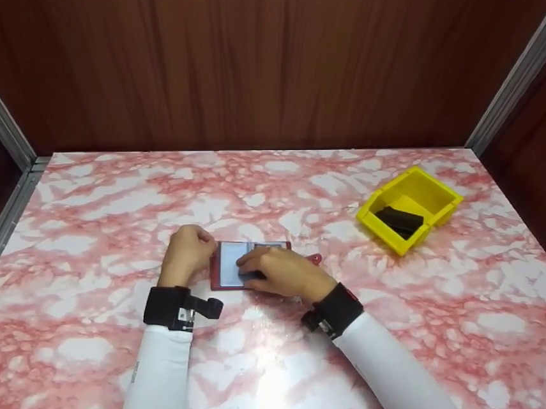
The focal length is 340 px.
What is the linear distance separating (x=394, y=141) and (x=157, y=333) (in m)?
0.78

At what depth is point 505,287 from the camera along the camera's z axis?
0.66m

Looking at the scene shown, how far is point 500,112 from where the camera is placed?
0.87 metres

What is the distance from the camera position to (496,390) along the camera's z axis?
538 millimetres

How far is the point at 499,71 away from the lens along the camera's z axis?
812 mm

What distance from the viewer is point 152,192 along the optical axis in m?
0.76

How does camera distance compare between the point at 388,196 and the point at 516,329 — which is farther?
the point at 388,196

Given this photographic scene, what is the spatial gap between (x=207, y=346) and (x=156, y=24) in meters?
0.60

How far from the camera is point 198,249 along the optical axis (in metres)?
0.54

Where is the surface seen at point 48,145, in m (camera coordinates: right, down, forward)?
(-0.563, -0.149, 0.828)

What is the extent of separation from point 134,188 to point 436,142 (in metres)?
0.81

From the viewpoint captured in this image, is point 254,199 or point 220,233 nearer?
point 220,233

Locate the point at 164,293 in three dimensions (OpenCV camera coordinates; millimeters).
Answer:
(-155, 127, 474)

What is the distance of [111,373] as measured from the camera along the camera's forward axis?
0.51 meters

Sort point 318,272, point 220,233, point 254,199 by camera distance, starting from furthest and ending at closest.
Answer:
point 254,199
point 220,233
point 318,272

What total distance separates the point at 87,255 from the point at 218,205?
0.28 m

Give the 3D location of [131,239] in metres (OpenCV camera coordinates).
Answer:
(-0.287, 0.071, 0.675)

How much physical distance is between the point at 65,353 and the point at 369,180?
713 mm

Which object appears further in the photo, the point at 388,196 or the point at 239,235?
the point at 388,196

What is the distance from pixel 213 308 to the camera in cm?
51.0

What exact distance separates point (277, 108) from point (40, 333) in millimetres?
656

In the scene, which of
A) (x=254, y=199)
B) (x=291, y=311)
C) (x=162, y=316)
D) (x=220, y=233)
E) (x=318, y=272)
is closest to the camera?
(x=162, y=316)

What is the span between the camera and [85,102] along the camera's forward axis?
2.501ft
